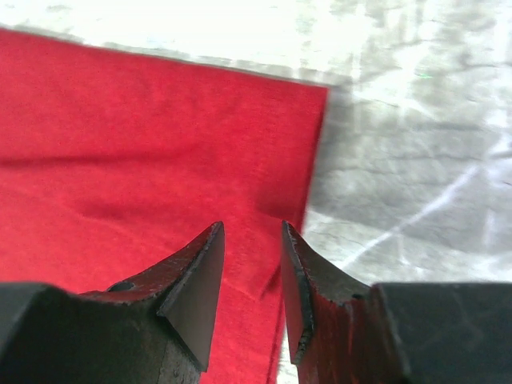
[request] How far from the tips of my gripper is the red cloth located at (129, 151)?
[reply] 8.8 cm
